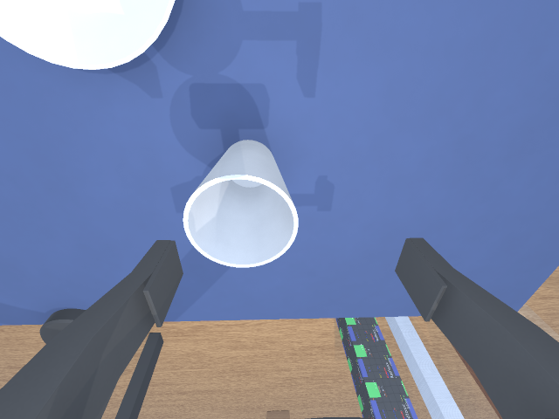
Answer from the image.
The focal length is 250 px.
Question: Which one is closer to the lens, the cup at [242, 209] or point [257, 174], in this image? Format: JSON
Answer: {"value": "point [257, 174]"}

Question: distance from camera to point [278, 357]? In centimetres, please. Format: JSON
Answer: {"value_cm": 173.7}

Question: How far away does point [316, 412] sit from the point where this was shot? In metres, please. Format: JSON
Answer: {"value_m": 2.294}

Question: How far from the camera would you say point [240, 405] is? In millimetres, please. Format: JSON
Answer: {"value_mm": 2120}

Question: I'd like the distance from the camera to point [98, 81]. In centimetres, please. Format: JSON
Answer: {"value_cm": 20.5}

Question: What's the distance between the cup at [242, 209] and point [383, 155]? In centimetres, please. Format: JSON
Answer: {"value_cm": 15.4}

